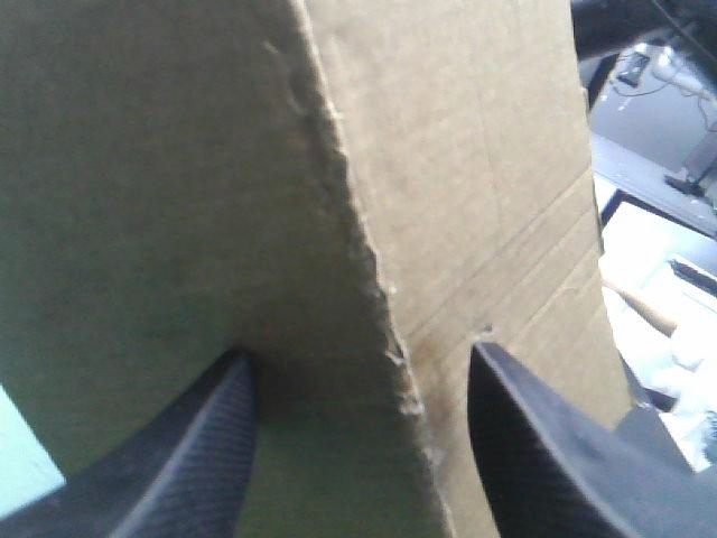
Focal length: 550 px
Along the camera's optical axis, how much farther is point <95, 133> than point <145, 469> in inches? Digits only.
1.4
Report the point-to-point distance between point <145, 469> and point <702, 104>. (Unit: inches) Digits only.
111.4
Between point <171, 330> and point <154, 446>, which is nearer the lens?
point <154, 446>
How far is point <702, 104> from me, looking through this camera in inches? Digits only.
93.9
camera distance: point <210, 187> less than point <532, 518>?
No
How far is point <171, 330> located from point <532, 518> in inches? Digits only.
3.2
